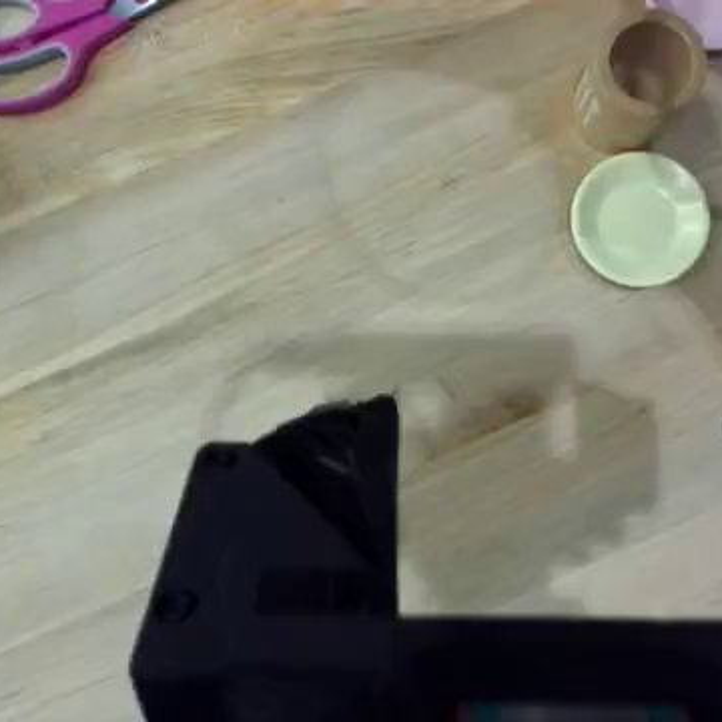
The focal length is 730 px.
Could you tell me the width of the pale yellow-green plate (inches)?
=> 3.1 inches
